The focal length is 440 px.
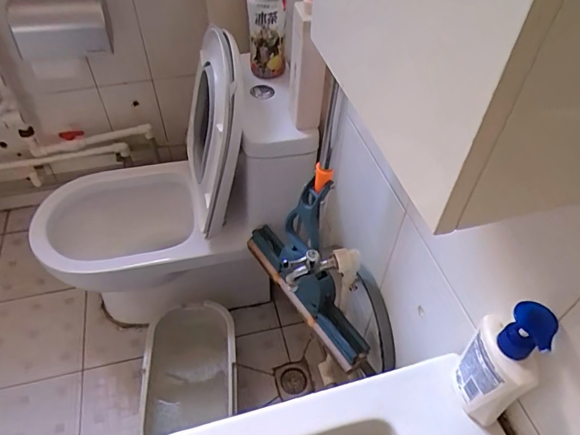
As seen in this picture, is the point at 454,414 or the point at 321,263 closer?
the point at 454,414

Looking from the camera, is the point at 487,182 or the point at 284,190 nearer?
the point at 487,182

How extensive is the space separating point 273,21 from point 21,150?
1197 mm

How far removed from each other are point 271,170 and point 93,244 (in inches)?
31.87

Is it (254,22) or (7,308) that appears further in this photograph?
(7,308)

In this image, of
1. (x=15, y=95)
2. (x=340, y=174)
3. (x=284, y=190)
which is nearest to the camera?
(x=340, y=174)

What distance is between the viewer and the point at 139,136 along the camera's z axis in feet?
5.39

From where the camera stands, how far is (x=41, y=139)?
1589 mm

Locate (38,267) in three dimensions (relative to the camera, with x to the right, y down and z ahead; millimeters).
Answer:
(-891, 177, 1553)

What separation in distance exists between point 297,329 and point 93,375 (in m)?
0.63

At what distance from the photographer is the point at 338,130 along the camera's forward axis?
2.052 ft

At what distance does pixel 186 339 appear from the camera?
1220 mm

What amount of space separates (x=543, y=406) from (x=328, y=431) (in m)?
0.21

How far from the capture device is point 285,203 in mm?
1028

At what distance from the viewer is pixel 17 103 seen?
1433 mm

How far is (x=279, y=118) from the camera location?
0.92 m

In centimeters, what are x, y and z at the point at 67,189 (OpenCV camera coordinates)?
(-69.6, -8.6, 136.9)

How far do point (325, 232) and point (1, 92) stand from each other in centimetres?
120.5

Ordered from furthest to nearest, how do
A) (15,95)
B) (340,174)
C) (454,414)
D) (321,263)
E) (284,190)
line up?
(15,95) → (284,190) → (321,263) → (340,174) → (454,414)

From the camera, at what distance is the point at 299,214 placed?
77.5cm

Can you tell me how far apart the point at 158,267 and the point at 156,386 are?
1.046 ft

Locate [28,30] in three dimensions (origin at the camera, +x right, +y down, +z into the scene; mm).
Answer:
(-936, -670, 1570)

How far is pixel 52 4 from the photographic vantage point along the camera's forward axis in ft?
4.75
